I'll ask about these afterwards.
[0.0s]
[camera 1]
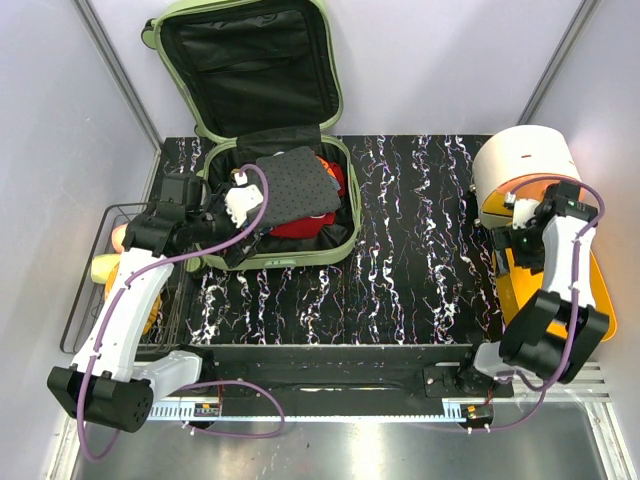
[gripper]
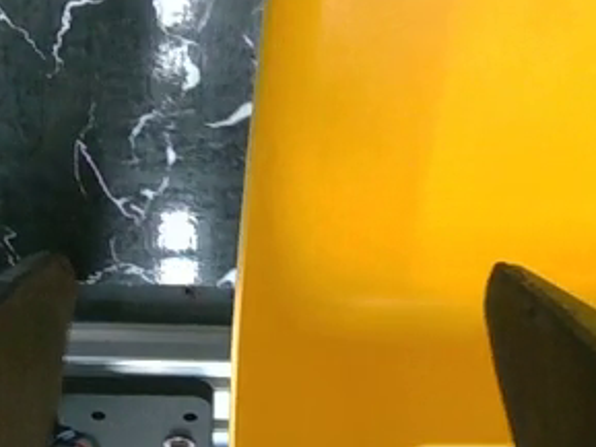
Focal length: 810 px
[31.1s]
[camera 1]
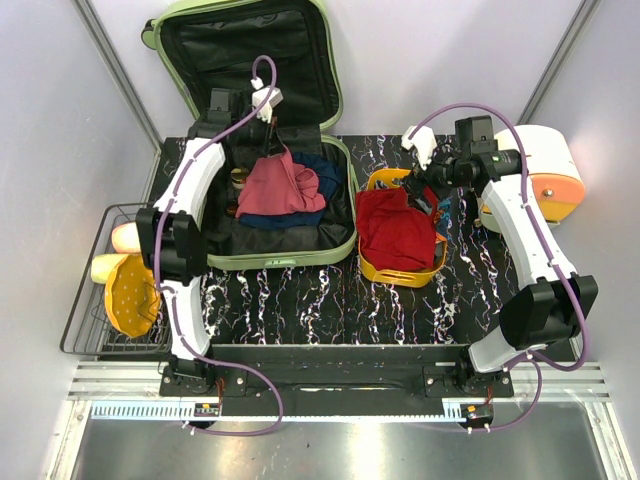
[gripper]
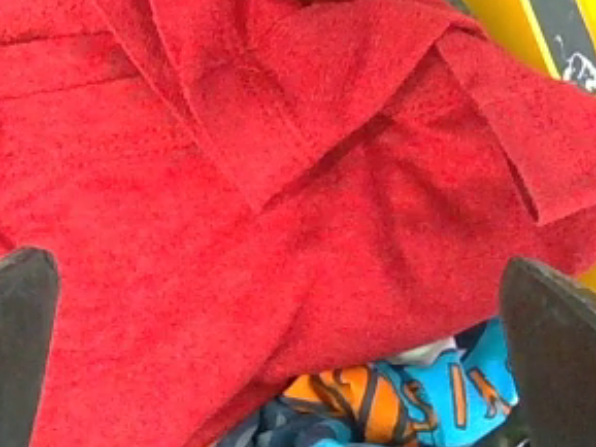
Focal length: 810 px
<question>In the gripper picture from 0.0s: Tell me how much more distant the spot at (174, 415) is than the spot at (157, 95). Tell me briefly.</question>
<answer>9.3 cm behind.</answer>
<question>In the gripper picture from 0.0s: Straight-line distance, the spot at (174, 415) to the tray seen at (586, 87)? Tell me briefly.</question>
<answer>Roughly 22.0 cm in a straight line.</answer>
